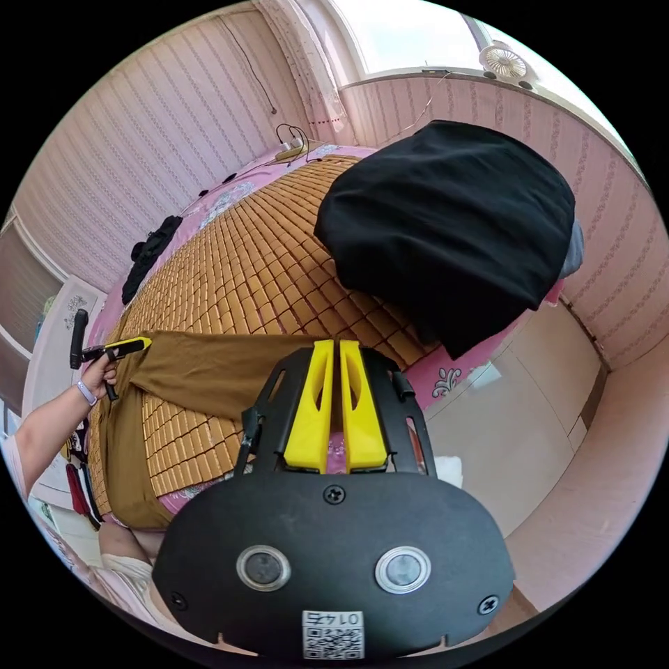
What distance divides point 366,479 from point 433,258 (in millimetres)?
125

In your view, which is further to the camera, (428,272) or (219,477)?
(219,477)

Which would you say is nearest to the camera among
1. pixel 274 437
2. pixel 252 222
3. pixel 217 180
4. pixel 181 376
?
pixel 274 437

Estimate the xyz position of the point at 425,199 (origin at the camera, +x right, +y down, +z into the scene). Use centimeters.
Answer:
(7.6, -11.9, 13.0)

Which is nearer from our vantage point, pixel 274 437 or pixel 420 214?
pixel 274 437

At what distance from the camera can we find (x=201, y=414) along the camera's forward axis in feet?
0.751

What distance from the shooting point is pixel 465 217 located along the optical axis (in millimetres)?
114

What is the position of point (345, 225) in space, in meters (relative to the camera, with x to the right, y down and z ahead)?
(0.009, -0.102, 0.157)

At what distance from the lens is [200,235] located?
544 mm

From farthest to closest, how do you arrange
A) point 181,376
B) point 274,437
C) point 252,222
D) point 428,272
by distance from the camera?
point 252,222
point 181,376
point 428,272
point 274,437

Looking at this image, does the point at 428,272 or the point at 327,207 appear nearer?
the point at 428,272

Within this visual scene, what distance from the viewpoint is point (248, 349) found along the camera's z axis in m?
0.248

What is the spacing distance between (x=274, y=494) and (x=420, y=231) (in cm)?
17.5

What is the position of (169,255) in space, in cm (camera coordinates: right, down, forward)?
(-69.8, -35.5, 59.6)

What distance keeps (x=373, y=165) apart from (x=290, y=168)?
2.347 feet

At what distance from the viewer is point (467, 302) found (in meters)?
0.110

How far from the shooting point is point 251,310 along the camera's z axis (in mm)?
282

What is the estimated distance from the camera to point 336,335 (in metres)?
0.222

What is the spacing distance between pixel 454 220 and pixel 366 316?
0.440ft

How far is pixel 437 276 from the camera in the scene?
0.113 meters

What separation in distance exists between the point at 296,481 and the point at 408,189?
0.212 metres

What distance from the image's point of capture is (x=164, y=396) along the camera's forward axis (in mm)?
259

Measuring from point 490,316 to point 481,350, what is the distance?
0.119 metres
